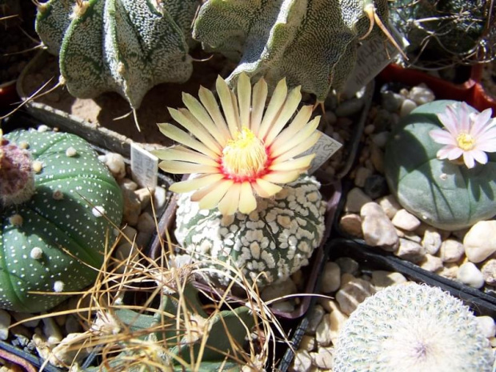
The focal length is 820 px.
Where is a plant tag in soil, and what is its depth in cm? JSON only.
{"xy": [373, 60], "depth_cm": 32.4}
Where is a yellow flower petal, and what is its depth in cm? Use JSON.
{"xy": [184, 156], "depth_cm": 26.4}
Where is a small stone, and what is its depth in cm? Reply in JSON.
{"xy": [378, 227], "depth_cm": 31.5}
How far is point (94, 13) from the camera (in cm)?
28.9
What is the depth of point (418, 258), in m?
0.317
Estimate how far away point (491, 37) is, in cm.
33.4
